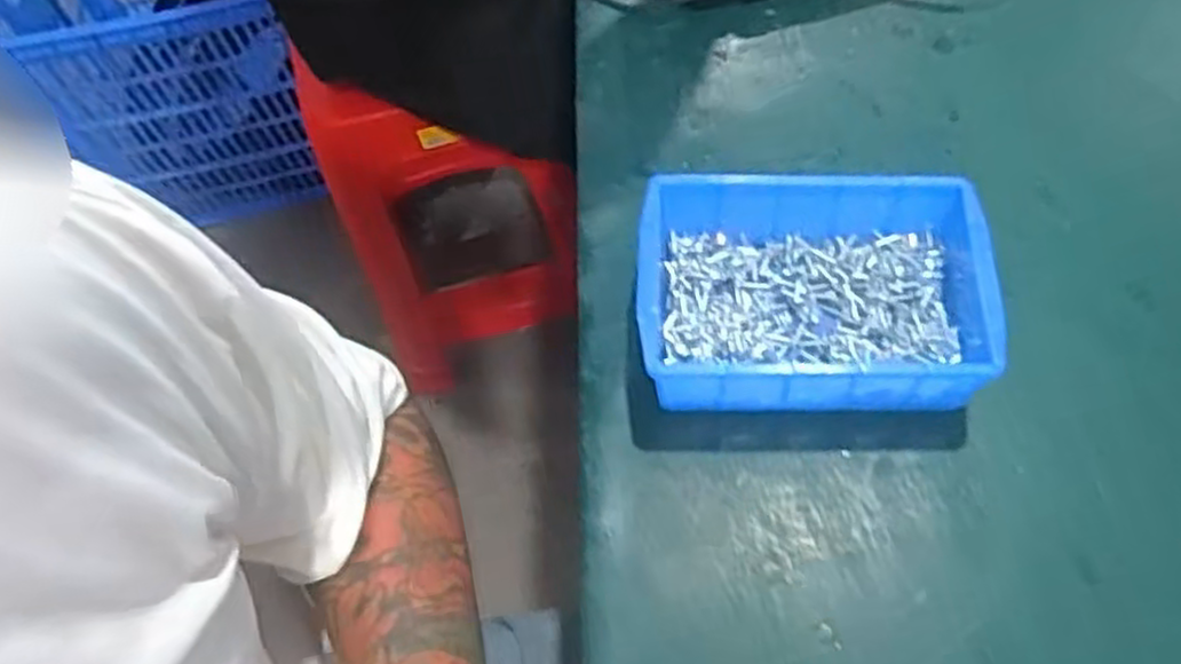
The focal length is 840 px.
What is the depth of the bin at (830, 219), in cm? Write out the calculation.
Edge pixels: (634, 293), (1002, 293)
Actual size ~ 21.9 cm
Size in the image = 1002 - 634 = 368 px
Depth = focal length * actual size / size in the image = 840 * 21.9 / 368 = 50.0 cm
